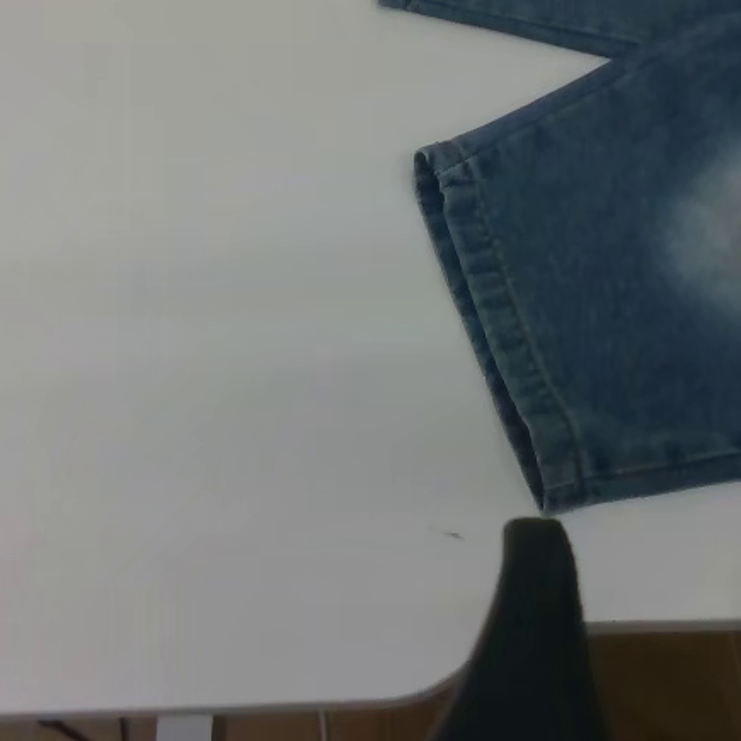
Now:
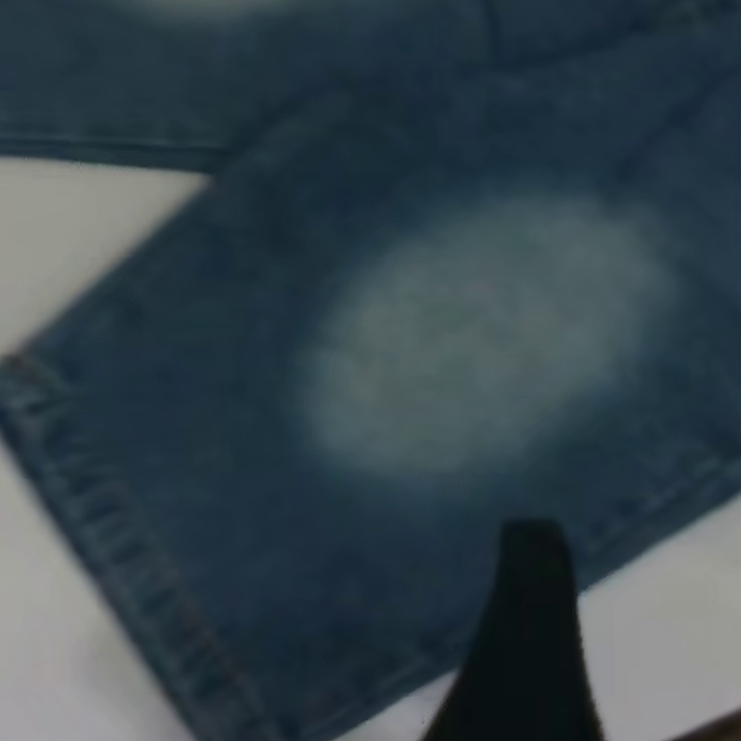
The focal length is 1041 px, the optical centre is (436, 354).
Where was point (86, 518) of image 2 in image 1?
[470, 270]
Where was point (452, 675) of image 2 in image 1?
out of view
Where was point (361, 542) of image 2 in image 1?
[692, 350]
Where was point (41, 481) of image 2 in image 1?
[448, 239]
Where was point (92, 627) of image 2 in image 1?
[458, 355]
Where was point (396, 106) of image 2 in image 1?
out of view
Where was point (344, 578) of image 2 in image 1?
[671, 373]
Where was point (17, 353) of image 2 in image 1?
[454, 149]
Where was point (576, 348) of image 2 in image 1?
out of view
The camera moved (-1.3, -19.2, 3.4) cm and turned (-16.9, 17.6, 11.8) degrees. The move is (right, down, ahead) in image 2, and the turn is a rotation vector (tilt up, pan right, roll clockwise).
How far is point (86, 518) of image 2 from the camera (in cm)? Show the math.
Same point in image 1: (470, 270)
Lens distortion: small
Without the rotation = (470, 270) rotated by (16.9, -17.6, -11.8) degrees = (78, -38)
Shift in y = -38 - 518 = -556 px
Pixels from centre = -38 - 354 = -392 px
Depth = (focal length × move down - pixels from centre × move ahead) / shift = (1041 × (-19.2) - (-392) × 3.4) / (-556) = (-19987.2 - (-1332.8)) / (-556) = -18654.4 / (-556) = 33.6 cm
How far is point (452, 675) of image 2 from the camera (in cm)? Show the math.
Same point in image 1: out of view, so can't triangulate
Depth by eye ≈ 36.1 cm
